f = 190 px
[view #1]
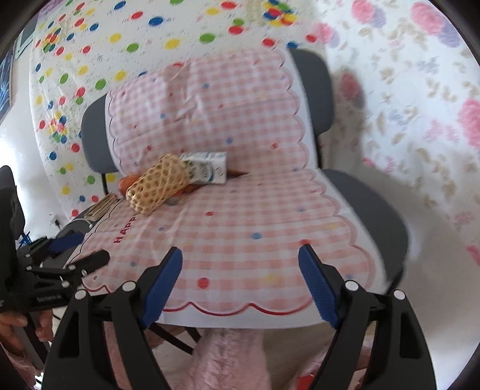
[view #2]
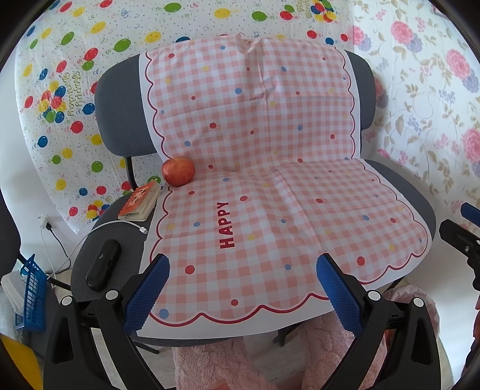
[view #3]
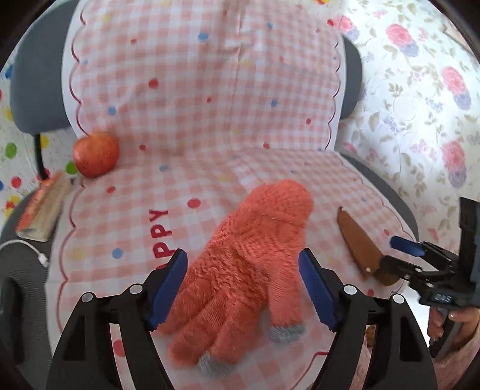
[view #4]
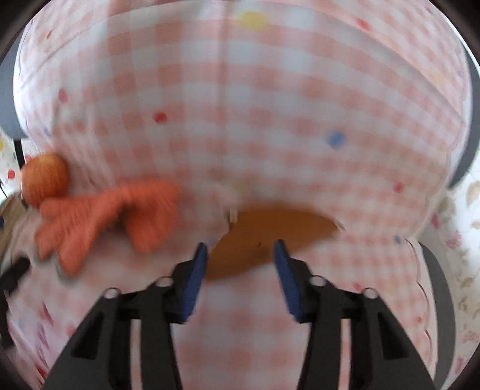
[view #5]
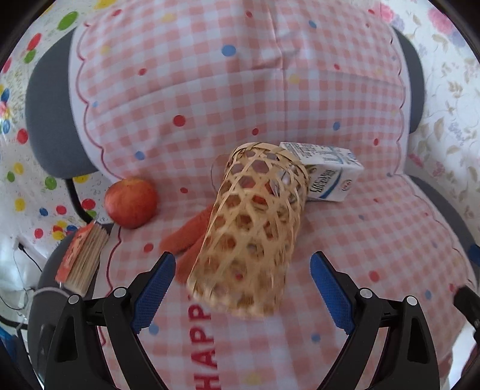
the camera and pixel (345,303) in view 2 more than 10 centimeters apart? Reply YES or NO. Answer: NO
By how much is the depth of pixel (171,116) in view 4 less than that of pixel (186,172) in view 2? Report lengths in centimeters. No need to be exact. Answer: 30 centimeters
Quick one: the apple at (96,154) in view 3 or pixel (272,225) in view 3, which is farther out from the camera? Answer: the apple at (96,154) in view 3
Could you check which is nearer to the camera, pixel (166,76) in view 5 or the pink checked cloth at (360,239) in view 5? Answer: pixel (166,76) in view 5
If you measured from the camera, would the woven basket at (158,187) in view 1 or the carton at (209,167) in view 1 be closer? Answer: the woven basket
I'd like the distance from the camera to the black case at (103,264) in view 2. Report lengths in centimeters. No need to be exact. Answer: 23 centimeters
